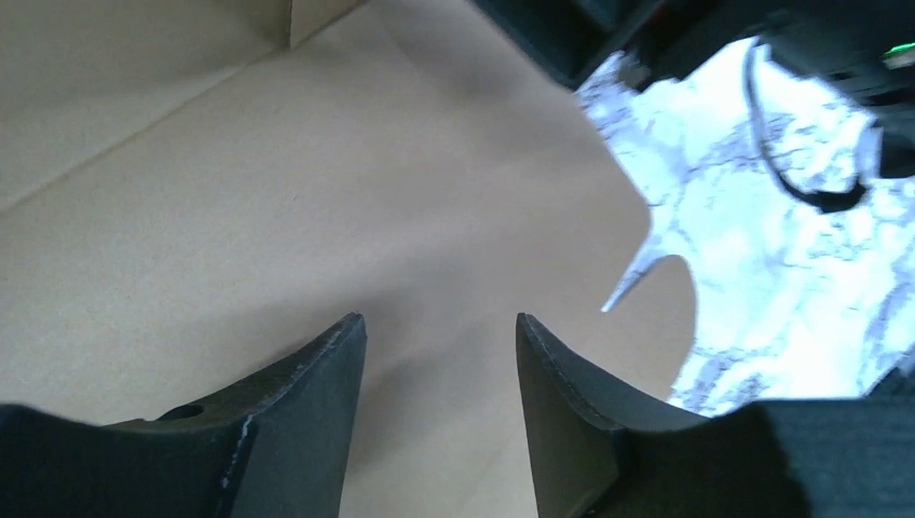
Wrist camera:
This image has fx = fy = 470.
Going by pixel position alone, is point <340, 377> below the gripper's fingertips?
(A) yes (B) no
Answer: (A) yes
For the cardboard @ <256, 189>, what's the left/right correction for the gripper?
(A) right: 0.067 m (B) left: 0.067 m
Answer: (B) left: 0.067 m
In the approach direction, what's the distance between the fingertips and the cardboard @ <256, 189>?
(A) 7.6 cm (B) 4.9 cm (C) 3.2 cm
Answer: (B) 4.9 cm
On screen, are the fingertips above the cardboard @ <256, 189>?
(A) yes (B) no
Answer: (B) no
